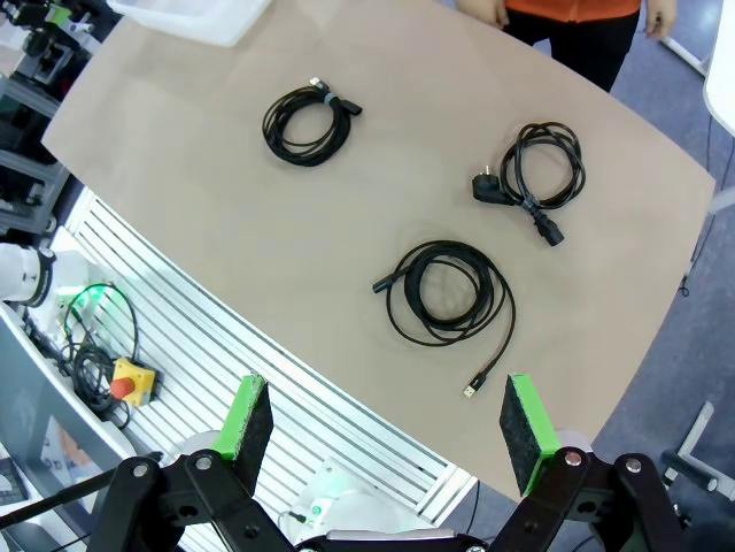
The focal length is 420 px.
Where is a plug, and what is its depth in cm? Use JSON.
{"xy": [486, 184], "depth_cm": 52.2}
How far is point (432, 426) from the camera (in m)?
0.537
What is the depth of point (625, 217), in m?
0.520
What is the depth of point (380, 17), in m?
0.596
